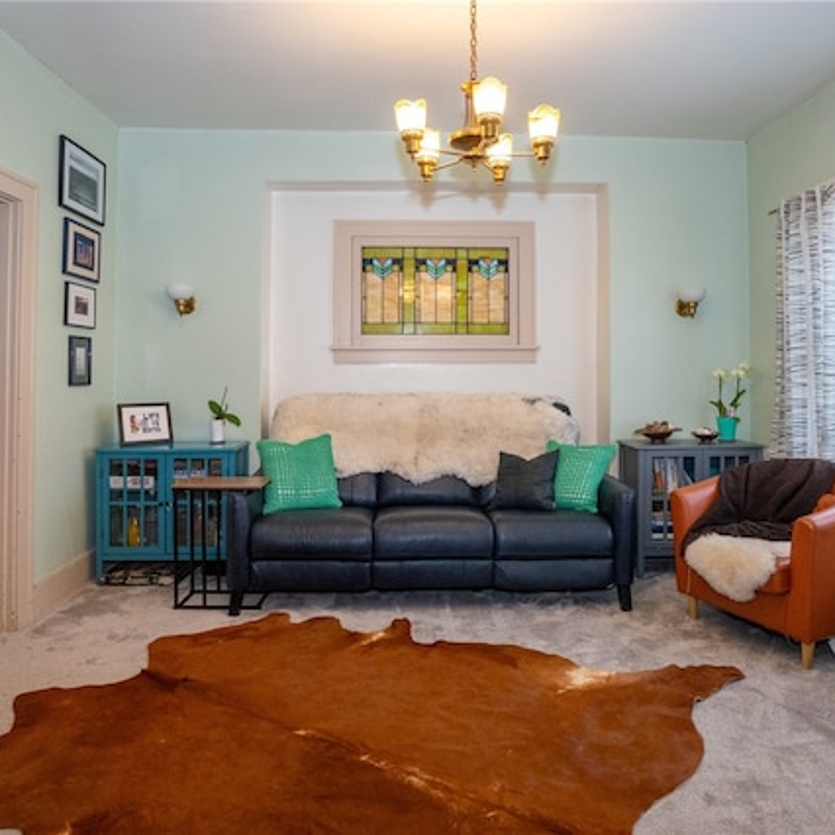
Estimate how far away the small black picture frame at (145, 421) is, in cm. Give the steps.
Edges: (117, 424), (172, 424)
Actual size ≈ 35.7 cm
Size in the image = 172 − 117 = 55 px
Focal length ≈ 660 px
Depth = focal length × actual size / size in the image = 660 × 35.7 / 55 = 428.4 cm
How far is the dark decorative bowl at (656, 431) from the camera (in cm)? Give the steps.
Edges: (636, 430), (680, 430)
Actual size ≈ 29.1 cm
Size in the image = 680 − 636 = 44 px
Depth = focal length × actual size / size in the image = 660 × 29.1 / 44 = 436.5 cm
